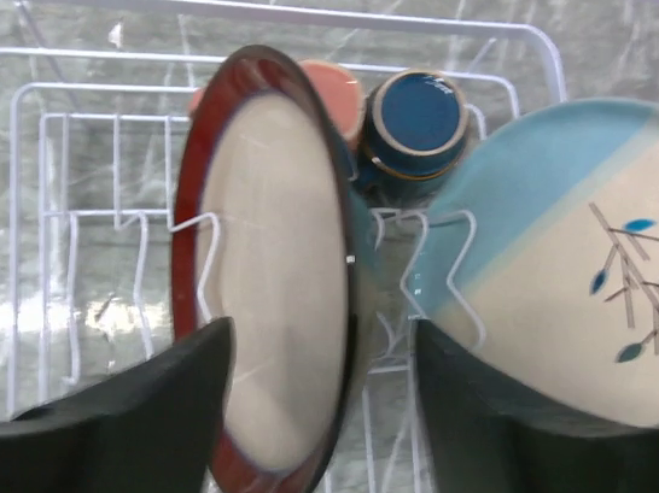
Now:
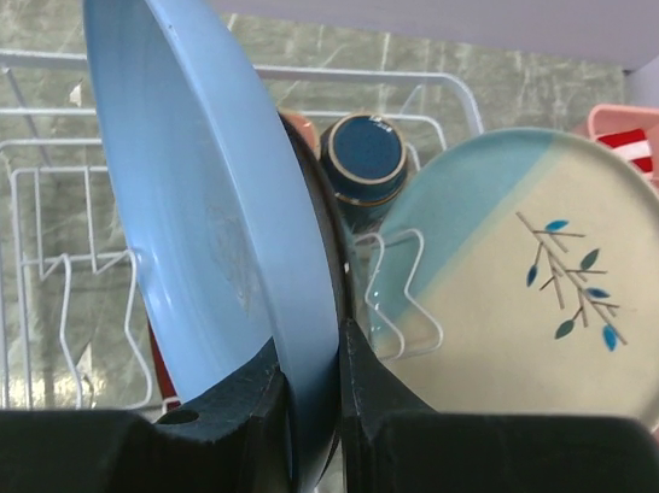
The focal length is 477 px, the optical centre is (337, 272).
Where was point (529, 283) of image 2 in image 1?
[593, 291]
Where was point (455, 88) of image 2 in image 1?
[539, 44]
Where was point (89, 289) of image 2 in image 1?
[115, 245]
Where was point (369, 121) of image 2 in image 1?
[426, 80]
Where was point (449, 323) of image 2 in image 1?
[493, 323]
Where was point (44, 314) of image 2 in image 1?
[68, 266]
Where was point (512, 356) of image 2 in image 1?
[561, 373]
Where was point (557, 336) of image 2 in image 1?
[618, 360]
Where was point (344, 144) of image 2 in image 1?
[393, 105]
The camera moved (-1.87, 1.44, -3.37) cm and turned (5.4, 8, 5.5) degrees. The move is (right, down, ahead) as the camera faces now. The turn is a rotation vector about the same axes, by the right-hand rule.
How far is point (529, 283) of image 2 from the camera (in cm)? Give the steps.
Same point in image 1: (593, 291)
Lens distortion: small
Corrected for the turn = (593, 291) rotated by (-5.4, -8, -5.5) degrees = (517, 313)
Shift in y = 313 − 283 = 30 px
Pixels from centre = 313 − 272 = 41 px
Depth = (focal length × move down − pixels from centre × move ahead) ÷ shift = (477 × 1.44 − 41 × (-3.37)) ÷ 30 = (686.88 − (-138.17)) ÷ 30 = 825.05 ÷ 30 = 27.5 cm
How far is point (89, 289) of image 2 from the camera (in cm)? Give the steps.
Same point in image 1: (115, 245)
Lens distortion: small
Corrected for the turn = (115, 245) rotated by (-5.4, -8, -5.5) degrees = (28, 316)
Shift in x = 28 − 89 = -61 px
Pixels from centre = 28 − 337 = -309 px
Depth = (focal length × move right − pixels from centre × move ahead) ÷ shift = (477 × (-1.87) − (-309) × (-3.37)) ÷ (-61) = (-891.99 − 1041.33) ÷ (-61) = -1933.32 ÷ (-61) = 31.7 cm
